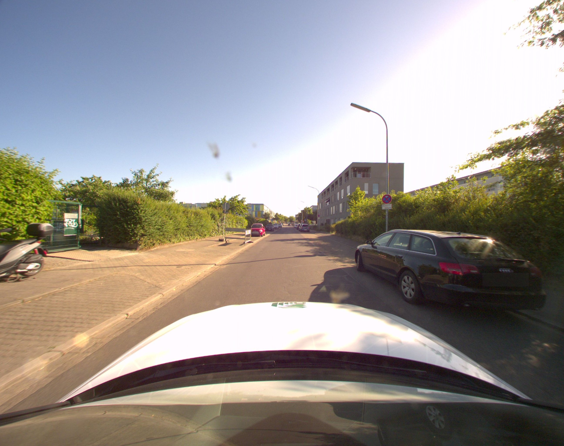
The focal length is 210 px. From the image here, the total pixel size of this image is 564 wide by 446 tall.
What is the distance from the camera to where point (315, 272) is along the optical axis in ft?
21.6

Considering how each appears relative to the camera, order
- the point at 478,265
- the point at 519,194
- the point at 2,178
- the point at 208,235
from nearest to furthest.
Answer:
1. the point at 478,265
2. the point at 2,178
3. the point at 519,194
4. the point at 208,235

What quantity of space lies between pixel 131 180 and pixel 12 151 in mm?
8610

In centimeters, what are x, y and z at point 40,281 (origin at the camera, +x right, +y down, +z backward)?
(-549, 131, -472)

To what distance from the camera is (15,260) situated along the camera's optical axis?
450 cm

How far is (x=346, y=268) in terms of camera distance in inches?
289

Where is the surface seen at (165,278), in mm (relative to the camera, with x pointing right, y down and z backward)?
(-3218, 1498, -5613)

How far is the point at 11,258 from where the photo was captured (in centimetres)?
445

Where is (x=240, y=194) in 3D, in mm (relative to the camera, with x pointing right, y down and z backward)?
(-6476, -3745, -29753)

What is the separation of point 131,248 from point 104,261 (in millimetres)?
2522

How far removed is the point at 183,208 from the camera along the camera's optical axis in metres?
13.6

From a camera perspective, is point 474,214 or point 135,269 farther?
point 474,214

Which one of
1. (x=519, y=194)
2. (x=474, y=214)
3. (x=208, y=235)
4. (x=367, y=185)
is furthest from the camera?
(x=367, y=185)

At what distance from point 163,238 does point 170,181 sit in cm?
462

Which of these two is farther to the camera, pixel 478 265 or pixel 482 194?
pixel 482 194

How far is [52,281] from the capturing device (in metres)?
4.74

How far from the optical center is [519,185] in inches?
248

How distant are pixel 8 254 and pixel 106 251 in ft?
15.4

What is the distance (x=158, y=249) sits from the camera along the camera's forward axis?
10369 millimetres

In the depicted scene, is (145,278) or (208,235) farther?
(208,235)

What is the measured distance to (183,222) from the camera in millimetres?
13096

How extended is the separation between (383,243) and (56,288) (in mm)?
7452

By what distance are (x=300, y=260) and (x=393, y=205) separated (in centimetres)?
937
